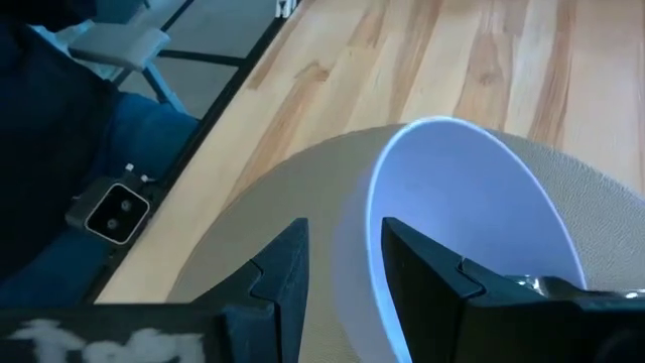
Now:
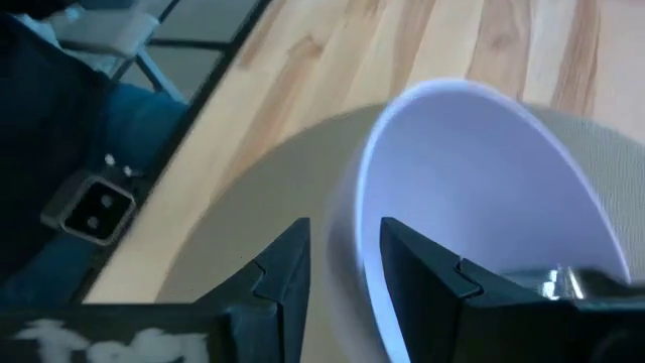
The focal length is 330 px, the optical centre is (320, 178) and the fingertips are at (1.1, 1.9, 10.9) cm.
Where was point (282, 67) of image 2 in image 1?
[290, 88]
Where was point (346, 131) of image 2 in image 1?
[348, 151]
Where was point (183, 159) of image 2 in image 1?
[195, 169]
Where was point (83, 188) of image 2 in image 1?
[106, 191]
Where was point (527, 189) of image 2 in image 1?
[504, 208]
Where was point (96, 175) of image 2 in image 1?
[116, 181]
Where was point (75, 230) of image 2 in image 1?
[95, 230]
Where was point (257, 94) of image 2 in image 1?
[266, 112]
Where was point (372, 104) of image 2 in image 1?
[371, 127]
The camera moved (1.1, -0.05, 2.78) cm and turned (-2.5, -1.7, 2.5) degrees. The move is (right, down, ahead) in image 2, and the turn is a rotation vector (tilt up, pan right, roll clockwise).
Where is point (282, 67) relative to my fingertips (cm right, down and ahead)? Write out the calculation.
Same point in image 1: (290, 88)
Lens distortion: small
With the camera's turn undone = (290, 88) rotated by (2.5, 1.7, -2.5) degrees = (295, 74)
Disparity in x = 295 - 282 = 13 px
Pixels from centre = 295 - 320 = -25 px
Depth = (focal length * move right - pixels from centre * move ahead) / disparity = (330 * 1.1 - (-25) * 2.78) / 13 = (363 - (-69.5)) / 13 = 432.5 / 13 = 33.3 cm
Right of the camera: about -3.9 cm
Down from the camera: about -11.3 cm
Offset = (right, down, depth) - fingertips = (-3.9, -11.3, 33.3) - (1.1, 1.9, 10.9) = (-5.0, -13.2, 22.4) cm
Would the fingertips close on that exact spot? no
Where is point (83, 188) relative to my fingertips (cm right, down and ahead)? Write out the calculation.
Same point in image 1: (106, 191)
Lens distortion: small
With the camera's turn undone = (106, 191) rotated by (2.5, 1.7, -2.5) degrees = (120, 185)
Disparity in x = 120 - 83 = 37 px
Pixels from centre = 120 - 320 = -200 px
Depth = (focal length * move right - pixels from centre * move ahead) / disparity = (330 * 1.1 - (-200) * 2.78) / 37 = (363 - (-556)) / 37 = 919 / 37 = 24.8 cm
Right of the camera: about -18.1 cm
Down from the camera: about 0.7 cm
Offset = (right, down, depth) - fingertips = (-18.1, 0.7, 24.8) - (1.1, 1.9, 10.9) = (-19.2, -1.2, 13.9) cm
Would the fingertips close on that exact spot? no
